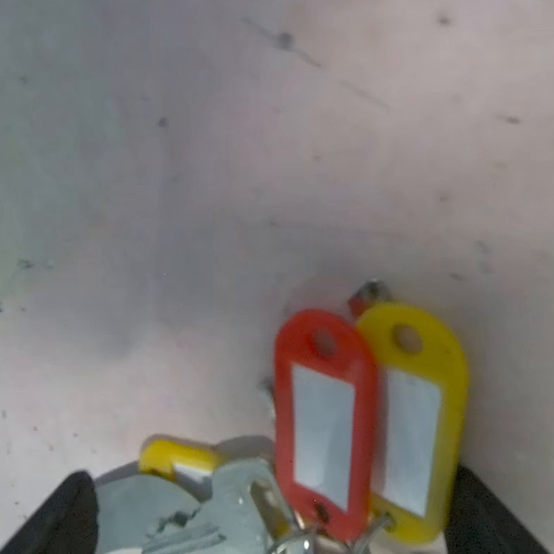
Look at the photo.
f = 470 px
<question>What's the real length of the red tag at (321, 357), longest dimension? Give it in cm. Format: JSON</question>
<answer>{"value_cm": 4.5}</answer>
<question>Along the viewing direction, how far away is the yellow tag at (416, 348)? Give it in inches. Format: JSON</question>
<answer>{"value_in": 3.4}</answer>
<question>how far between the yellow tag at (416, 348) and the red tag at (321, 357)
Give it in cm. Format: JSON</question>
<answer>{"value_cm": 1.7}</answer>
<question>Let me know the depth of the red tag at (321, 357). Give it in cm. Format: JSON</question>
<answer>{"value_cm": 9.0}</answer>
